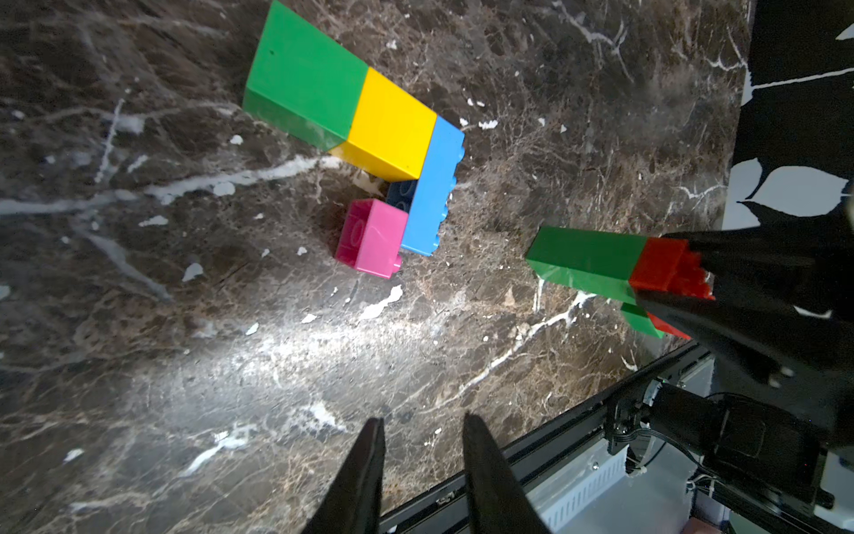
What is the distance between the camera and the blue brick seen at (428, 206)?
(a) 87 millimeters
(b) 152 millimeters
b
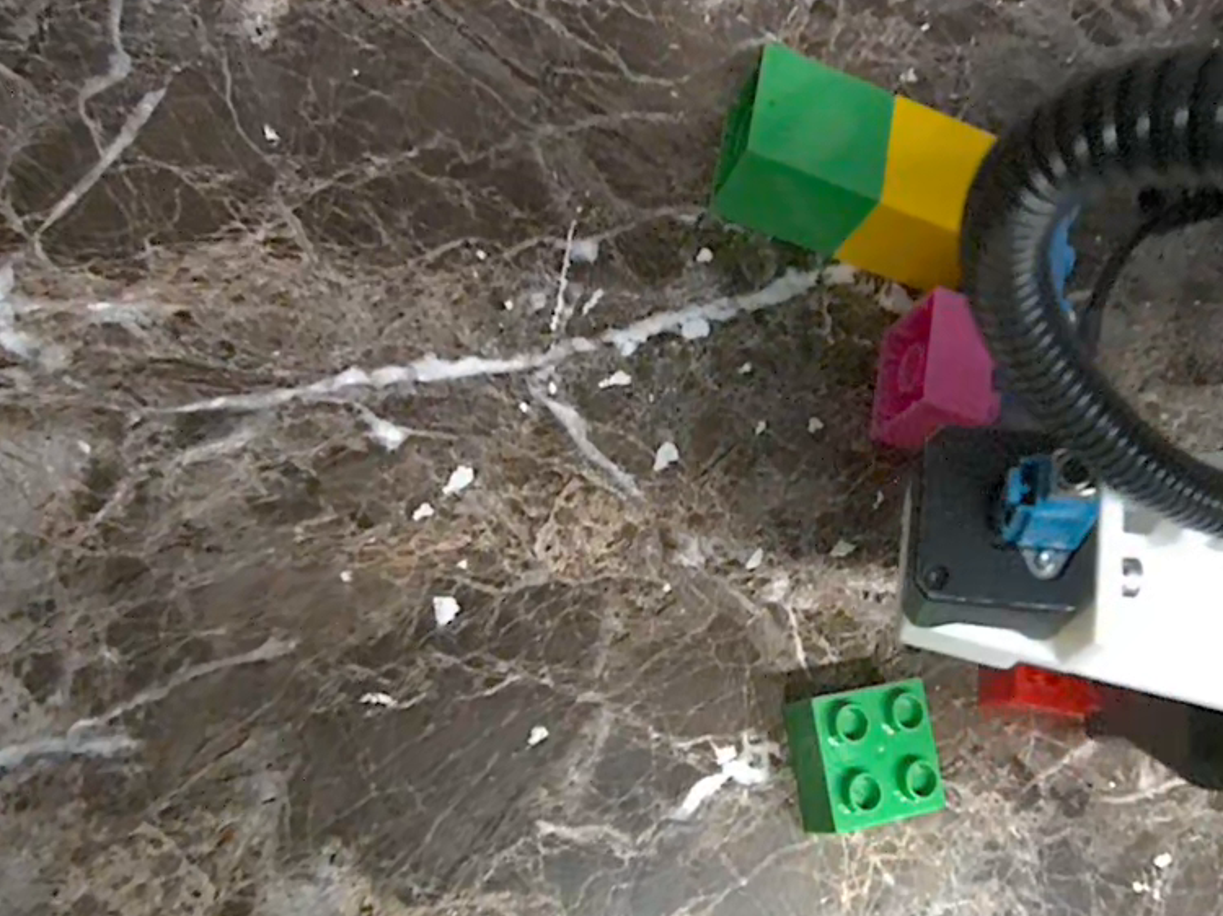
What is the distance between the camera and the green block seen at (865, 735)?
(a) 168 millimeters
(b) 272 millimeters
b
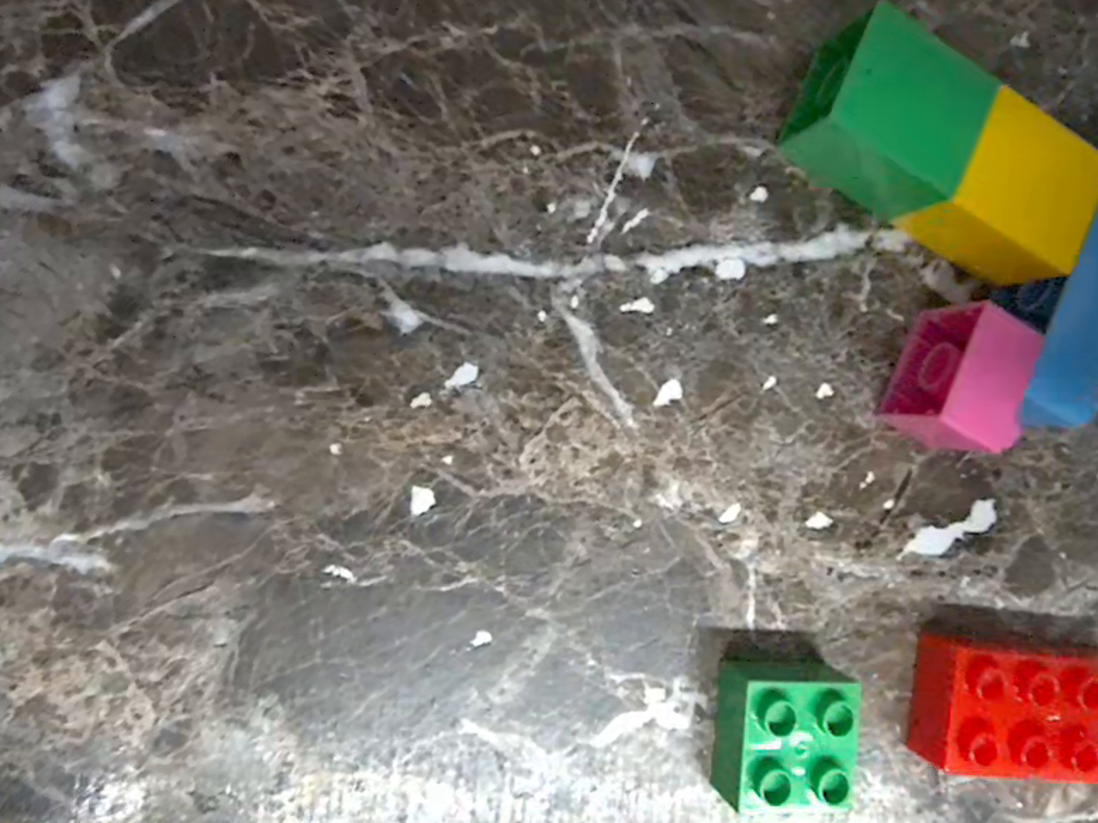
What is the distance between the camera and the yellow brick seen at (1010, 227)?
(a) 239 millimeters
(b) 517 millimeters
a
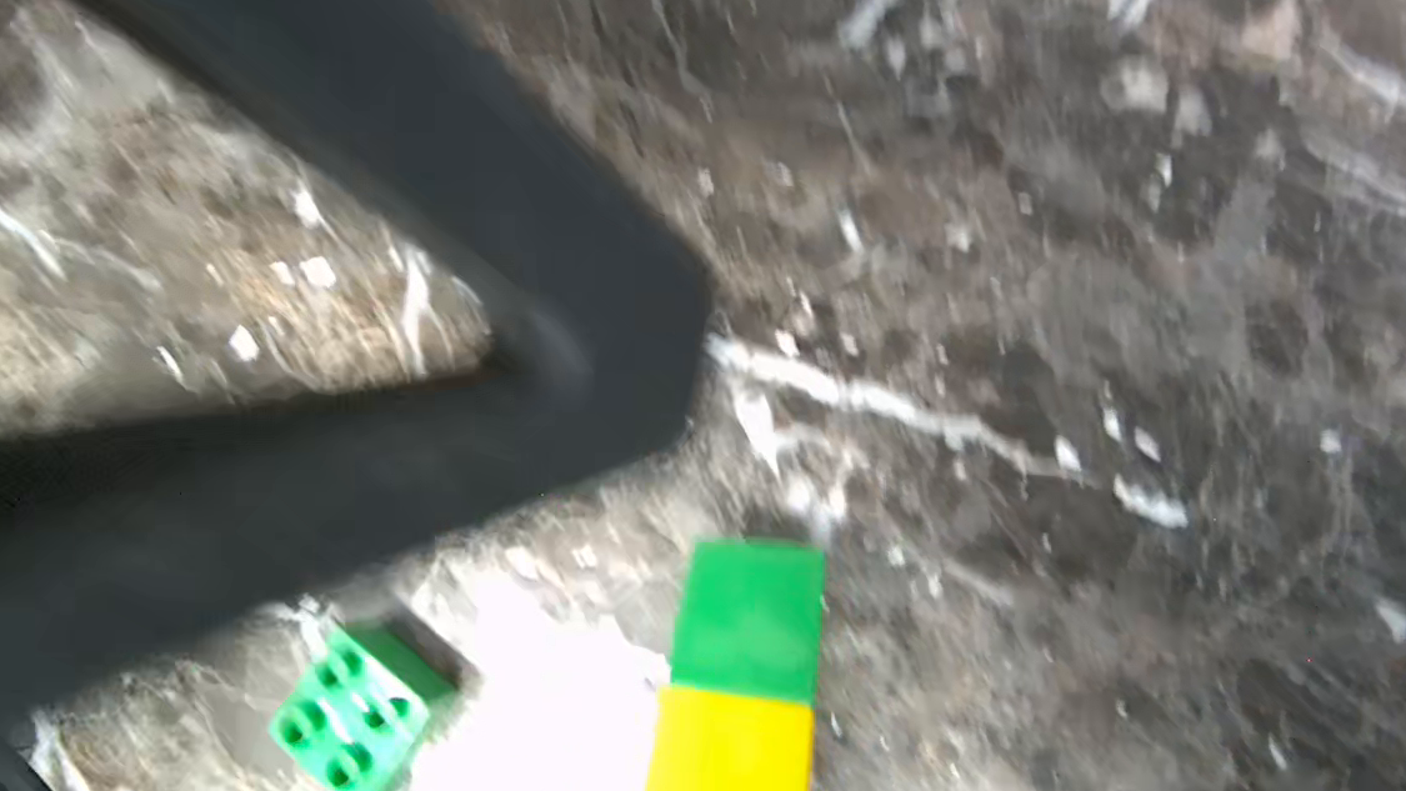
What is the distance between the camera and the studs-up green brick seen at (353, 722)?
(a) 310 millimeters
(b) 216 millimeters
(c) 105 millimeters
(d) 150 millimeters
b
